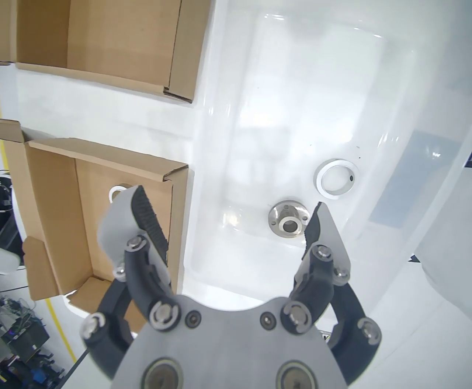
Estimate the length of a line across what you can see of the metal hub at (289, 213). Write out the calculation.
Physical span ≈ 5.1 cm
Endpoints: (280, 236), (295, 201)
Span in the image = √((295 − 280)² + (236 − 201)²) = 38 px
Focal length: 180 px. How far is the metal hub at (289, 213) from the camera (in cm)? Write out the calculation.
Depth = focal length × physical span / span in the image = 180 × 5.1 / 38 = 24.2 cm
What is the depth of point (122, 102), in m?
0.238
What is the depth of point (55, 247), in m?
0.294
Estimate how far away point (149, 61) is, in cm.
21.1
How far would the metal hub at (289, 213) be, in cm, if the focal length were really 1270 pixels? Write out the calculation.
Depth = focal length × physical span / span in the image = 1270 × 5.1 / 38 = 170.4 cm
